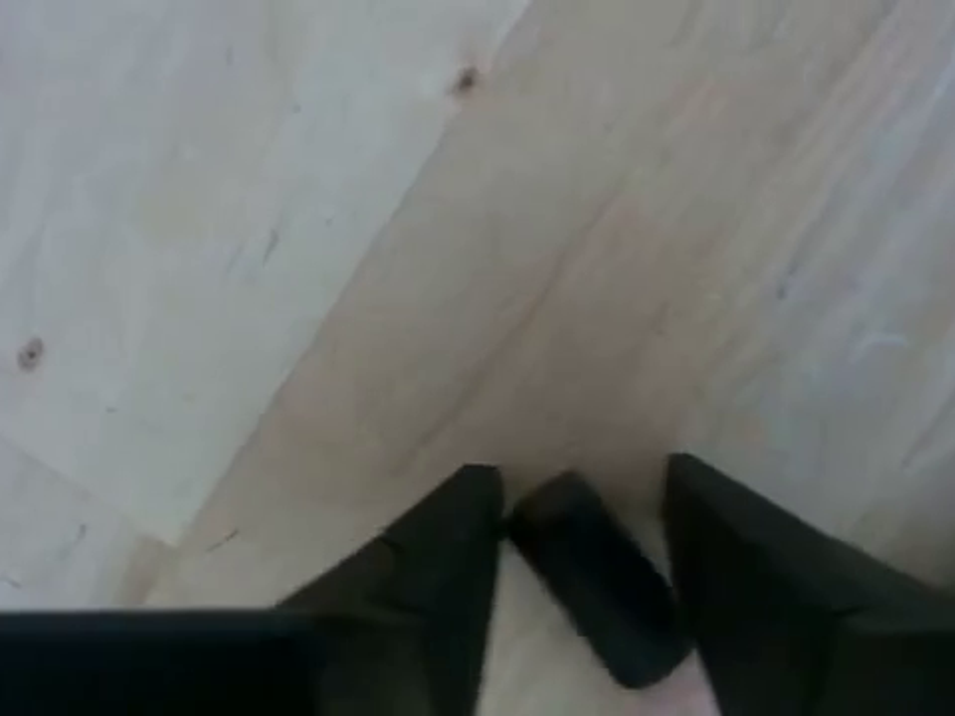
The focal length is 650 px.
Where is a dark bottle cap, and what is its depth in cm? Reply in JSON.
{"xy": [597, 579], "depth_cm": 9.1}
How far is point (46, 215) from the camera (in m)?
0.09
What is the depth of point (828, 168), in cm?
8.5
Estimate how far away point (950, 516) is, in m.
0.10
